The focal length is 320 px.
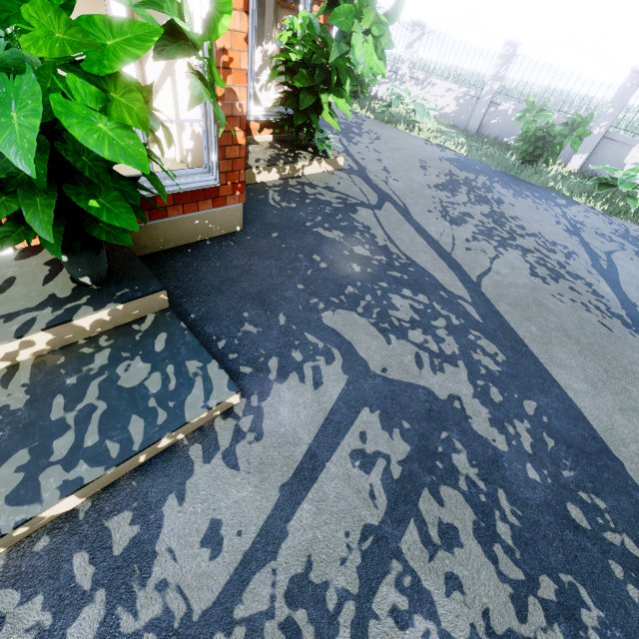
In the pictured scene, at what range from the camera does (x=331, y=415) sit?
2.32 m

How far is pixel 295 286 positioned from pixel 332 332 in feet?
2.39

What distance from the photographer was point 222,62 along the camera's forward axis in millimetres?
2721

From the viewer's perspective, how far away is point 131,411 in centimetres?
193

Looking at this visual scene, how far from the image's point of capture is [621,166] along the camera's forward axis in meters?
8.67

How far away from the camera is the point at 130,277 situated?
249cm

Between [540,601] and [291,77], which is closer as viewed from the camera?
[540,601]

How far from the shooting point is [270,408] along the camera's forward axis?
228 centimetres

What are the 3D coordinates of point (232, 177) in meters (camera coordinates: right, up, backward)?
(-0.94, 1.53, -3.43)

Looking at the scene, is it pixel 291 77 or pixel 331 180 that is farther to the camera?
pixel 331 180

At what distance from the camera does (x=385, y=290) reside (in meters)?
3.58

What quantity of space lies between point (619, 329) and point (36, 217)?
549cm

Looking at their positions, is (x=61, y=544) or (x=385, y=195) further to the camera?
(x=385, y=195)

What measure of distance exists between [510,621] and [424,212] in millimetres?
5128

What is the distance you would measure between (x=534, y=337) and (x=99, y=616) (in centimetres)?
401

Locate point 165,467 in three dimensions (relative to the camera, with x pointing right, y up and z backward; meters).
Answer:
(-0.91, -0.87, -1.88)

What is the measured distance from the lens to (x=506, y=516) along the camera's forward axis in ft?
6.65

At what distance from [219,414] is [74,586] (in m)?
1.01

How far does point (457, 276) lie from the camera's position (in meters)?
4.08

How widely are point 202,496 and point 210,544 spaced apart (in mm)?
243

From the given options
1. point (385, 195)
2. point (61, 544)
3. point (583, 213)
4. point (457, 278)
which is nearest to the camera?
point (61, 544)

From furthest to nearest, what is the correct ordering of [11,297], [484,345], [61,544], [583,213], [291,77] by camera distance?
[583,213], [291,77], [484,345], [11,297], [61,544]

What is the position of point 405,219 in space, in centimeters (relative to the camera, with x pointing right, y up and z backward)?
(137, 159, -507)
